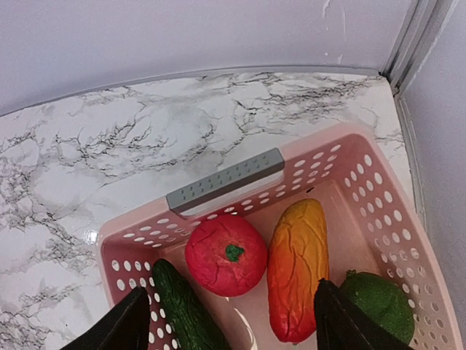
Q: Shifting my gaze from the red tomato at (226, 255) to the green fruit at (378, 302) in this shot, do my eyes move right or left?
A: right
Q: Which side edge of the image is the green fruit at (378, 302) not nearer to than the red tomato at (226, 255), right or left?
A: left
